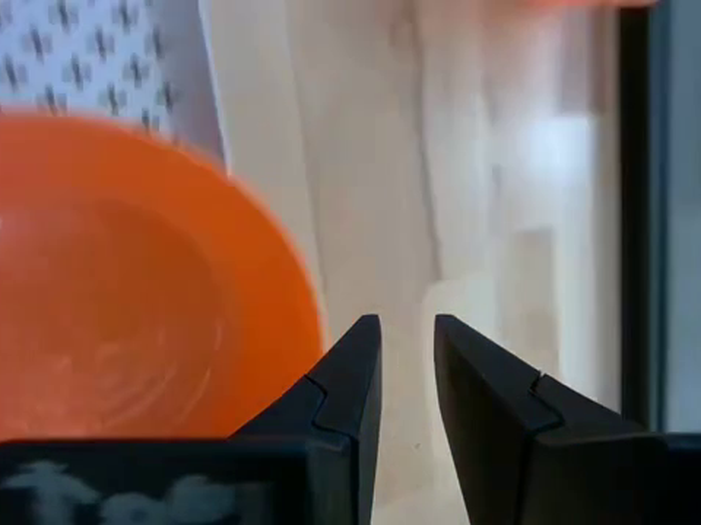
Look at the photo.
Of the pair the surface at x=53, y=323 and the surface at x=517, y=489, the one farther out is the surface at x=53, y=323.
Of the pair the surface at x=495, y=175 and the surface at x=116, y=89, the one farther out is the surface at x=495, y=175.
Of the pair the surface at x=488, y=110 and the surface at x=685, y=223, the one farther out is the surface at x=685, y=223.
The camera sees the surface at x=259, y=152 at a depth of 17.0 centimetres.
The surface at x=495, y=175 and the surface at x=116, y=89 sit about 15.8 centimetres from each other.
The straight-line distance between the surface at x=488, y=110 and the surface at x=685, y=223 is 16.8 centimetres.
